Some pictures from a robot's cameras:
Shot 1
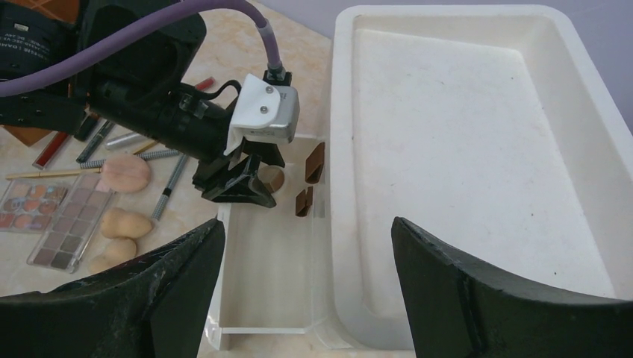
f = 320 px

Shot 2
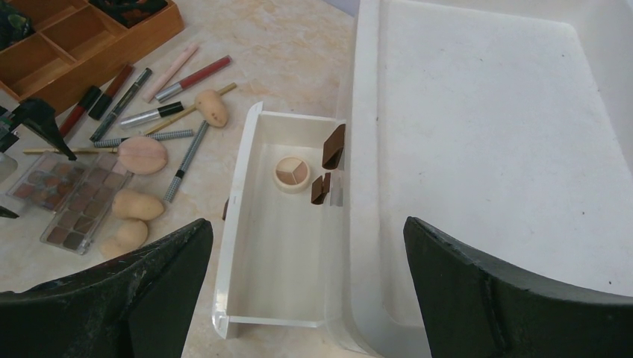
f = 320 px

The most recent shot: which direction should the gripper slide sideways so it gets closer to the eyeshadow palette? left
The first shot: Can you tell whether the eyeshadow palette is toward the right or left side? left
